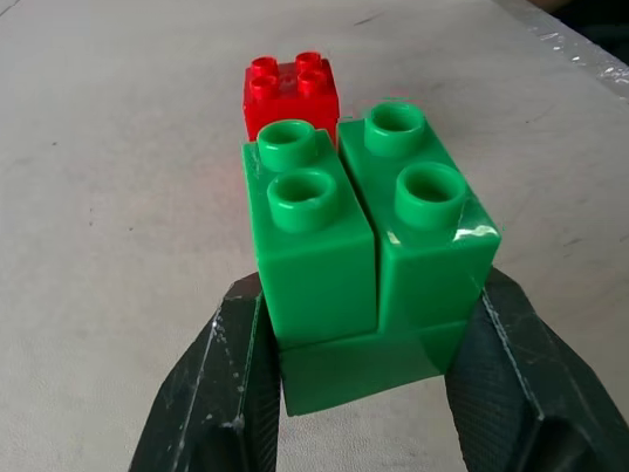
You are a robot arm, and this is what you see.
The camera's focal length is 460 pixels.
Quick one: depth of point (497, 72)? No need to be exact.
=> roughly 230mm
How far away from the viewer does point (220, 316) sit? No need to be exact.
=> roughly 74mm
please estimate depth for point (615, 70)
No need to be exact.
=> roughly 218mm
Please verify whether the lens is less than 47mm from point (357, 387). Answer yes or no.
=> no
